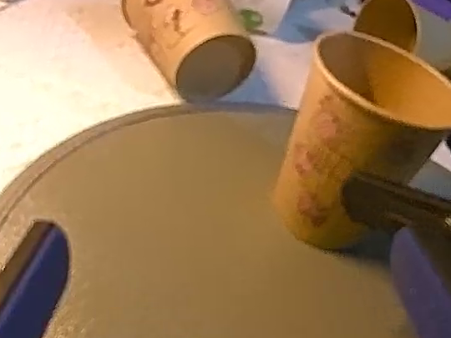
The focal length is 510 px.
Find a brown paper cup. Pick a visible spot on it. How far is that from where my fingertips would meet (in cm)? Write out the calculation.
Where the fingertips would meet: pixel (224, 234), depth ≈ 13.1 cm
Brown paper cup: pixel (376, 111), depth ≈ 18.2 cm
Ahead = object depth − fingertip depth = 18.2 − 13.1 = 5.1 cm
Right of the fingertips ≈ 5.6 cm
Down from the fingertips ≈ -3.1 cm
Distance = √(ahead² + right² + down²) = √(5.1² + 5.6² + (-3.1)²) = 8.2 cm
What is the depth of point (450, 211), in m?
0.145
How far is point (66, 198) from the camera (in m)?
0.215
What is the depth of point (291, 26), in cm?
45.9
